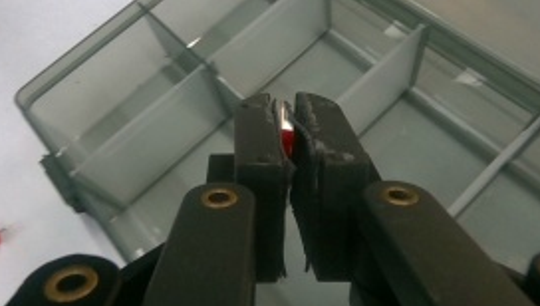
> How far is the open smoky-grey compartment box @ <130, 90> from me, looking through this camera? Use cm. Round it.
21 centimeters
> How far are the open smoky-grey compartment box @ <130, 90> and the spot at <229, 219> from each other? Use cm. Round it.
16 centimeters
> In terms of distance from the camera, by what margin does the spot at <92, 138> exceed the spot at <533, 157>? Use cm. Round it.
3 centimeters
